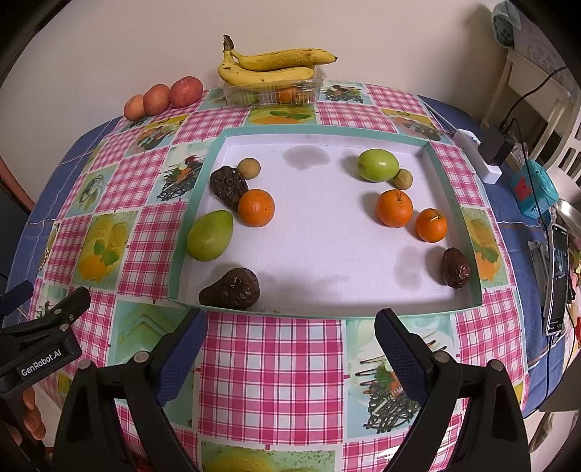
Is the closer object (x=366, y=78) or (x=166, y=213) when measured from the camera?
(x=166, y=213)

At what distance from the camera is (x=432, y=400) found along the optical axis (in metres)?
0.04

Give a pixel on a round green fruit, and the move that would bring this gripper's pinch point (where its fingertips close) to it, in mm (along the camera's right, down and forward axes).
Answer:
[378,165], offset (95, -127, 87)

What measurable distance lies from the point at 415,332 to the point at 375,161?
178 millimetres

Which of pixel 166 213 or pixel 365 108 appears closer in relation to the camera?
pixel 166 213

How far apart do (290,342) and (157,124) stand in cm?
46.8

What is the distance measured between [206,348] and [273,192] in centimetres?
17.4

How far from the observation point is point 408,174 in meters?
0.22

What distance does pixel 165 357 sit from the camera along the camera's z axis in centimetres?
6.6

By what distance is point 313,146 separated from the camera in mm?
272

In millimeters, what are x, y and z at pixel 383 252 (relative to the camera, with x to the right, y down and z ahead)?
(91, 3, 204)

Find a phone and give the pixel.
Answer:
(557, 280)

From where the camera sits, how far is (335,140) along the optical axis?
26.7 cm

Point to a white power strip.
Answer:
[479, 156]

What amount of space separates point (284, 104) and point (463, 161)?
0.32 meters

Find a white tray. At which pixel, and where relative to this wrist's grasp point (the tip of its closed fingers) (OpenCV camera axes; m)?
(320, 298), offset (0.026, 0.006, 0.060)

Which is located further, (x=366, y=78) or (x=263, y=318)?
(x=366, y=78)

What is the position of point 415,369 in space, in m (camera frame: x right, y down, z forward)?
(0.046, 0.044, 0.064)

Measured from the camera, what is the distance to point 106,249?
0.23 m

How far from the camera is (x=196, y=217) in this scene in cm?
21.7

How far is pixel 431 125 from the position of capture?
31.9 centimetres

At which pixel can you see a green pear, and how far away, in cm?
(210, 236), 18.2 cm
